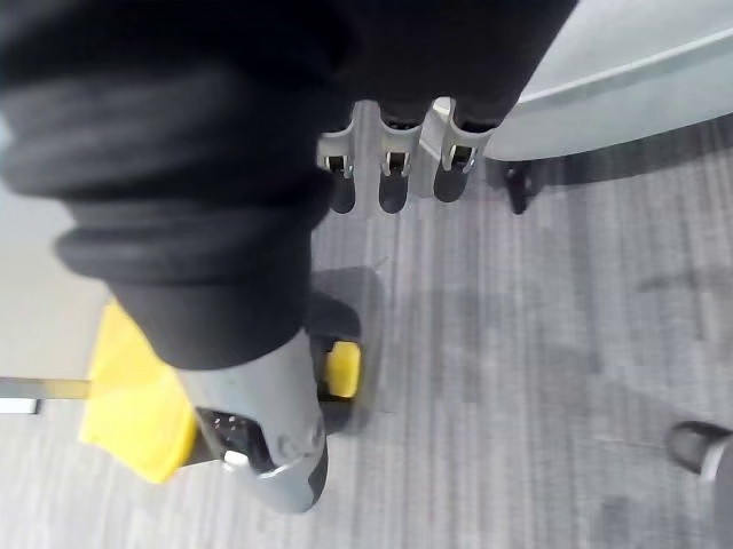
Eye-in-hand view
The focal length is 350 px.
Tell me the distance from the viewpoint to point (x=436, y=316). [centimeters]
71.9 cm.
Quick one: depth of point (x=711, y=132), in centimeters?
50.5 cm.
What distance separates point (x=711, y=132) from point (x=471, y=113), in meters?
0.658 m.
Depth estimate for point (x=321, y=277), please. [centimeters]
98.3 cm.
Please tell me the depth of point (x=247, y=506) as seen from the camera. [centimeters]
92.6 cm.
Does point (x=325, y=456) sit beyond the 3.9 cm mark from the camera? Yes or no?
Yes.
